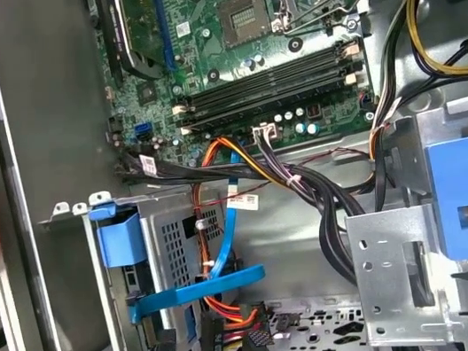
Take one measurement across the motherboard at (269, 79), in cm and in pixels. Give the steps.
Real size ≈ 25.5 cm
Endpoints: (105, 79), (368, 79)
Size in the image = 368 - 105 = 263 px
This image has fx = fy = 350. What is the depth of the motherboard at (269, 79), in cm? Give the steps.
Depth = focal length · real size / size in the image = 350 · 25.5 / 263 = 33.9 cm
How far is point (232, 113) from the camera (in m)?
0.29
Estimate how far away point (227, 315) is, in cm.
25.2
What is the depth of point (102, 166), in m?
0.35
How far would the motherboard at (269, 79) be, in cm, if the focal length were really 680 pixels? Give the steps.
Depth = focal length · real size / size in the image = 680 · 25.5 / 263 = 65.9 cm
